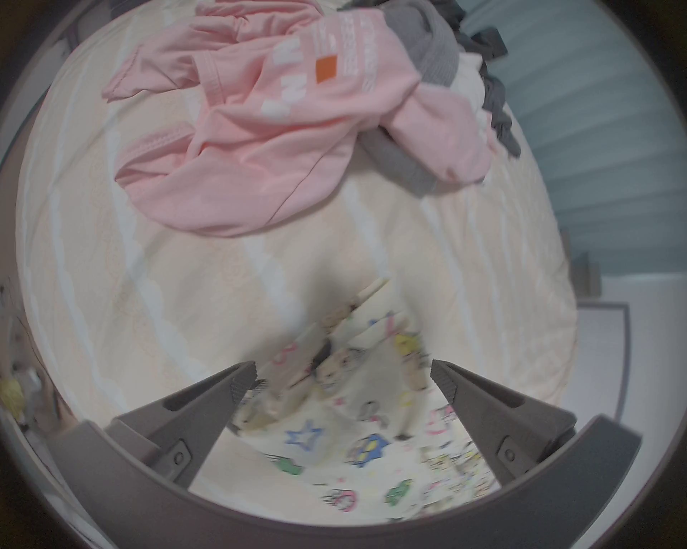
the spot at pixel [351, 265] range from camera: 5.2 in
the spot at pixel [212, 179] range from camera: 3.3 in
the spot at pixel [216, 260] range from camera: 4.0 in
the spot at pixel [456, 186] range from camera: 7.2 in
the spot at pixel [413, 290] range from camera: 6.0 in
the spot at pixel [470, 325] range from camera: 7.4 in
